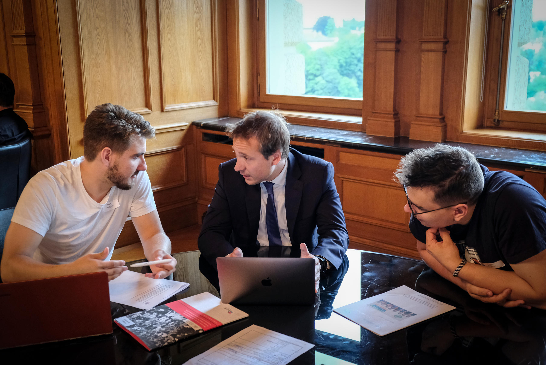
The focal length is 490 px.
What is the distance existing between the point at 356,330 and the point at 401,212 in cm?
197

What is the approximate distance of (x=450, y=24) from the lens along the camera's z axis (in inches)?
121

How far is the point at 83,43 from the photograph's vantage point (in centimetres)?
330

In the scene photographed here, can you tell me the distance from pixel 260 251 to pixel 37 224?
80 cm

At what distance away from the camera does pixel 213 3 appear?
13.4ft

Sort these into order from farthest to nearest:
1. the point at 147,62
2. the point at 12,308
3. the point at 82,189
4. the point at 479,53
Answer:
the point at 147,62 → the point at 479,53 → the point at 82,189 → the point at 12,308

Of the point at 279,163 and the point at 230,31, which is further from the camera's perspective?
the point at 230,31

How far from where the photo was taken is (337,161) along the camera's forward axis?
11.0 feet

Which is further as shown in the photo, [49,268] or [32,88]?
[32,88]

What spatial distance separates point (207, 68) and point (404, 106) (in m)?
1.74

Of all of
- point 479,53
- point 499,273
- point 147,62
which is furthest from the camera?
point 147,62

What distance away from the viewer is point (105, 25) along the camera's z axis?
342 centimetres

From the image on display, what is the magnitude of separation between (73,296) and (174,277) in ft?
1.55

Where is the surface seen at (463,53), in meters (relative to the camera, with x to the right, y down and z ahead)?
(1.19, -0.81, 3.04)

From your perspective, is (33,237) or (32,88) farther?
(32,88)

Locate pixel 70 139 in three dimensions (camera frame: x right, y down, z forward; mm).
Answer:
(-1393, -292, 3336)

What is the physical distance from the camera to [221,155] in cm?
402

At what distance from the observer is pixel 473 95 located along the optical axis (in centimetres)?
319

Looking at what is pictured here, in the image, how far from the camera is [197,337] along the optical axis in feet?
4.17

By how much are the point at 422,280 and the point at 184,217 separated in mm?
2939

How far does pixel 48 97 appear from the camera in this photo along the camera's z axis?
3.32 m

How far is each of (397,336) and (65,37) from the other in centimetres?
291

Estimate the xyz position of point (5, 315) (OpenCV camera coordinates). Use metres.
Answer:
(-0.66, 0.33, 1.20)
